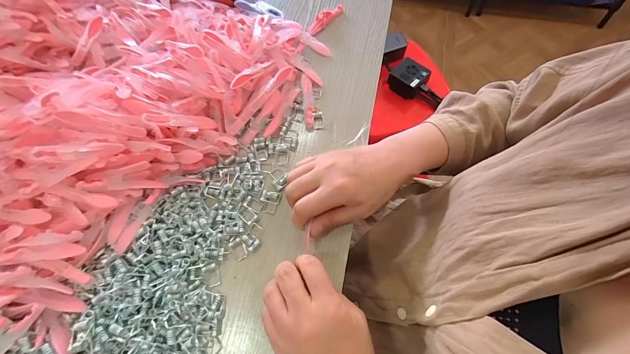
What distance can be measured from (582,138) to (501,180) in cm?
5.4

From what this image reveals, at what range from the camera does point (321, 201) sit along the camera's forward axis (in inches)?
10.17

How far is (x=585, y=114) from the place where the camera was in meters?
0.194

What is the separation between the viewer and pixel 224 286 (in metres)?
0.285

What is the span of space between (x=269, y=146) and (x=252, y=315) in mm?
188

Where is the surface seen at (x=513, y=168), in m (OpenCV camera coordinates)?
(0.155, -0.006, 0.216)

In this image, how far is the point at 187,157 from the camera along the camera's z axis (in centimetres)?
30.8

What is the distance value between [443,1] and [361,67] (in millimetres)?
1457

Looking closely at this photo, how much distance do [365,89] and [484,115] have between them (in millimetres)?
146

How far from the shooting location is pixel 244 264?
11.54 inches

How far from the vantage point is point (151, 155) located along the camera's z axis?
302 mm

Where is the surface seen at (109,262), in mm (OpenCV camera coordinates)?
(-203, 85, 272)

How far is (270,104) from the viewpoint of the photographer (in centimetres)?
34.8

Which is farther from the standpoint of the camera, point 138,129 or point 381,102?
point 381,102

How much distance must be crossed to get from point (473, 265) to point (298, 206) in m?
0.150

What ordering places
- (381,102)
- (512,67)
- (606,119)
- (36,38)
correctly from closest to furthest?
(606,119) < (36,38) < (381,102) < (512,67)

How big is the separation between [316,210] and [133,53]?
13.10 inches

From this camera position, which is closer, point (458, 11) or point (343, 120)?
point (343, 120)

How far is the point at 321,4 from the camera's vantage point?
1.450 feet

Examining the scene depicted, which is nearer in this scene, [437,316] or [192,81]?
[437,316]

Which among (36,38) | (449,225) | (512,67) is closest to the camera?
(449,225)

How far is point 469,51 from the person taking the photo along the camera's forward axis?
4.728 feet

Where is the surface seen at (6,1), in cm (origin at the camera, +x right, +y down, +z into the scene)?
(-42.4, -24.1, 38.1)
